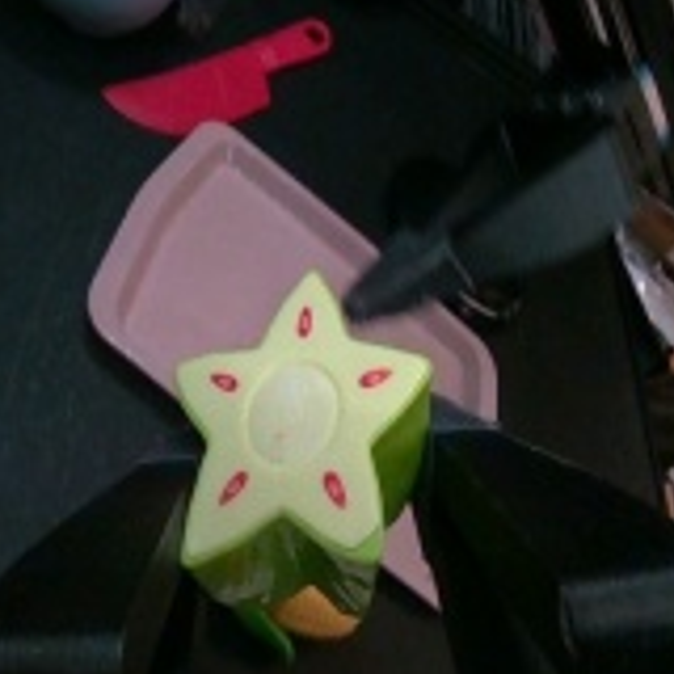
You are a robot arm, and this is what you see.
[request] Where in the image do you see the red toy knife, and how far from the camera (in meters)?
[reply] x=221, y=82, 0.424 m
